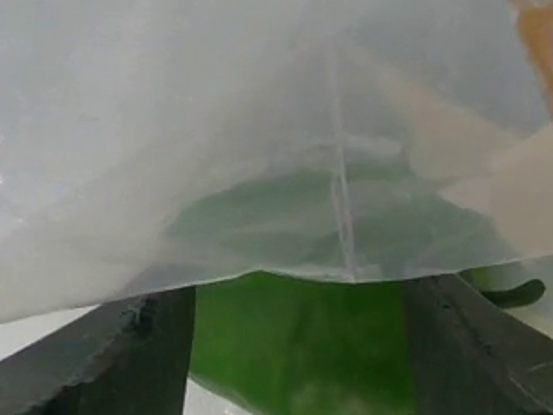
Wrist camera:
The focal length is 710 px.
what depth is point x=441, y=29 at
About 214 mm
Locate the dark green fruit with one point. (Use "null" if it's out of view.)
x=305, y=354
